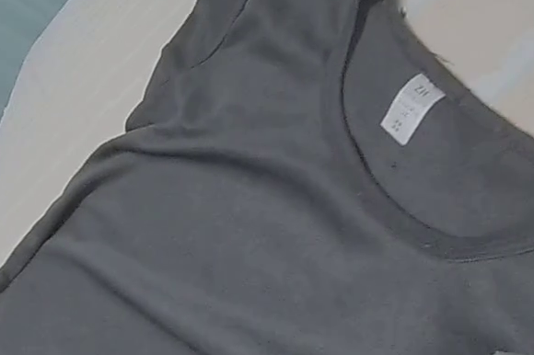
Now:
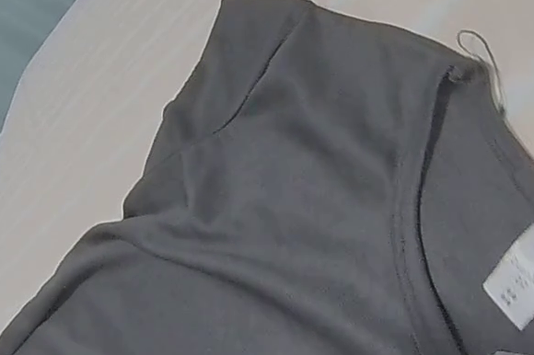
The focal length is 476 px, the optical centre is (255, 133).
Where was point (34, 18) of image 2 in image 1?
[39, 2]
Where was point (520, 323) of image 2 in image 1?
[403, 141]
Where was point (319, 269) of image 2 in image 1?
[273, 135]
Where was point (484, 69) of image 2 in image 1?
out of view
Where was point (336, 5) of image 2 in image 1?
out of view
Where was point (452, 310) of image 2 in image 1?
[360, 142]
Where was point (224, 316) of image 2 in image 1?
[202, 185]
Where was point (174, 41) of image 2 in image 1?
[172, 3]
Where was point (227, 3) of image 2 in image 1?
out of view
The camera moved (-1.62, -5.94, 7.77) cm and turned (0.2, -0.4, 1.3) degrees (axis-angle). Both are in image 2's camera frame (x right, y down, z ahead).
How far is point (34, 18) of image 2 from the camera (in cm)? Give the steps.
Match in image 1: (39, 2)
Lens distortion: too large to triangulate
Depth: about 166.7 cm
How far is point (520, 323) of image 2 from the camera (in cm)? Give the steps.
Match in image 1: (403, 141)
Lens distortion: too large to triangulate
Depth: about 13.8 cm
